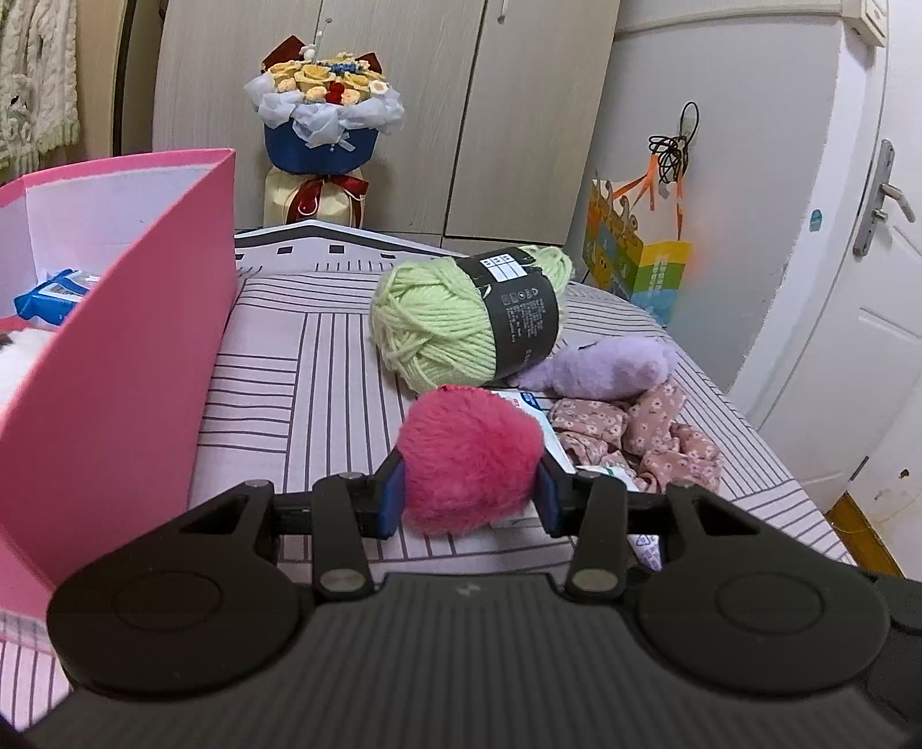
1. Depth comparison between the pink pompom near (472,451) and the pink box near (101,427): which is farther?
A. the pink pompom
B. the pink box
A.
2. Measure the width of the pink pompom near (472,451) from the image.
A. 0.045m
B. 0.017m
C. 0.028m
A.
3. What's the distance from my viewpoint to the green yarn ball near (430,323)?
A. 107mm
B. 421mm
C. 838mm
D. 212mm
D.
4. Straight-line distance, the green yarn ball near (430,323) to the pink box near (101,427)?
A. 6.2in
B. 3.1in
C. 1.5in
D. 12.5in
A.
